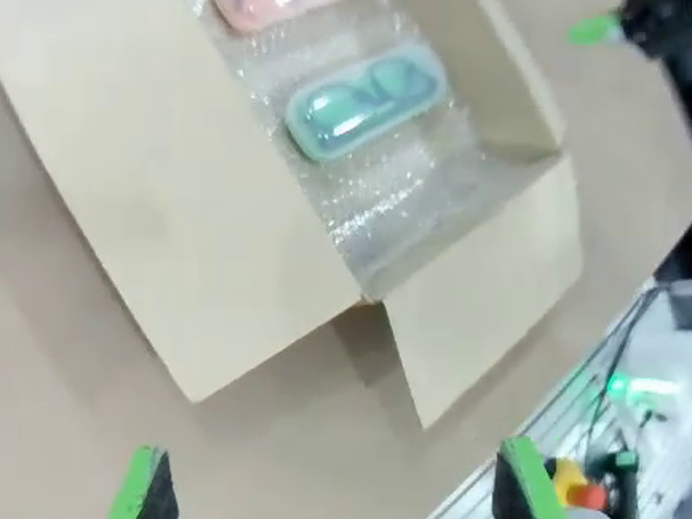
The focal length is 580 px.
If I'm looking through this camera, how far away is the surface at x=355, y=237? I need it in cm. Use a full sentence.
The estimated depth of the surface at x=355, y=237 from the camera is 48.5 cm.
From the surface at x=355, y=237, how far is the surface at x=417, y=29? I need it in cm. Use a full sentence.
A straight line from the surface at x=355, y=237 to the surface at x=417, y=29 would be 22.7 cm long.
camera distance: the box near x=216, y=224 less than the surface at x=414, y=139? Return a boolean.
True
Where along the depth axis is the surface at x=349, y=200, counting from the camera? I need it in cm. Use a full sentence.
The depth of the surface at x=349, y=200 is 48.9 cm.
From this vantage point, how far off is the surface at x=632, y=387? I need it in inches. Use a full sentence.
The surface at x=632, y=387 appears at a camera distance of 34.3 in.
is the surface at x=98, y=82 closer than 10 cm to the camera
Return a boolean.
False
